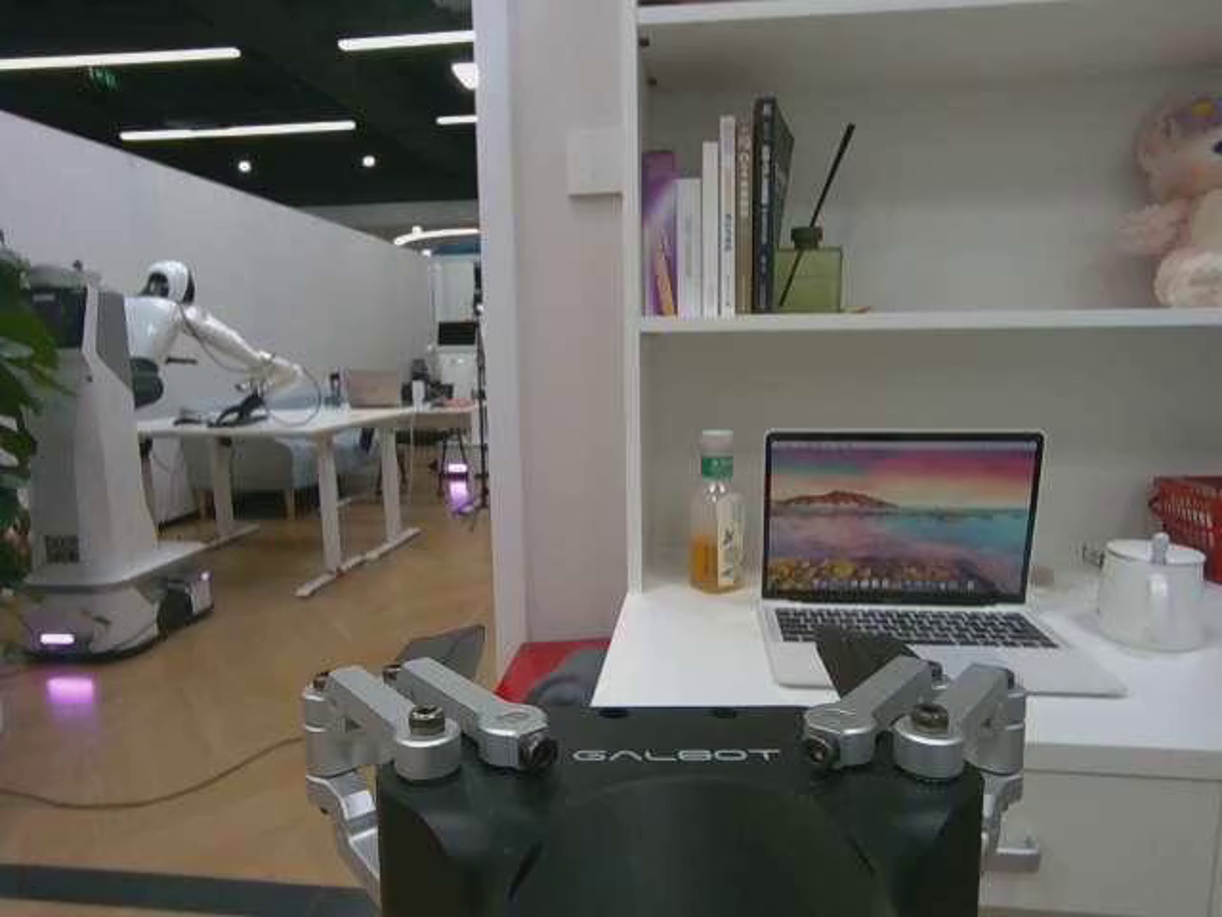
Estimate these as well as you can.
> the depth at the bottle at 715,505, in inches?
36.5 in.
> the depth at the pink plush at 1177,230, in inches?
36.9 in.
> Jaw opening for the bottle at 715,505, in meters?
0.064 m.
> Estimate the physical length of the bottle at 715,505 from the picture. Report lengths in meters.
0.200 m.
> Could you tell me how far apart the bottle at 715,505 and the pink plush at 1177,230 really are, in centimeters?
67.7 cm.
